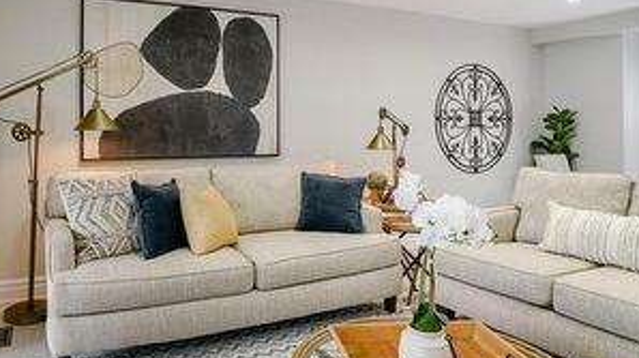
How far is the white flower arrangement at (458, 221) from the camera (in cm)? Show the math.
Edges: (412, 224), (488, 218)
Physical span ≈ 24.7 cm
Span in pixels = √((488 − 412)² + (224 − 218)²) = 76 px
Focal length ≈ 500 px
Distance = focal length × physical span / span in pixels = 500 × 24.7 / 76 = 162.5 cm
